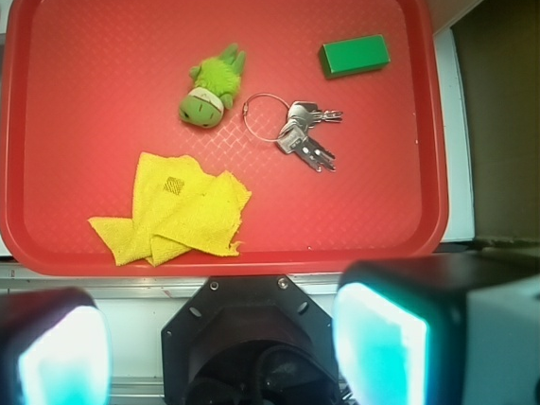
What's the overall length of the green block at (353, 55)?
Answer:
65 mm
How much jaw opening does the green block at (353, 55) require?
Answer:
32 mm
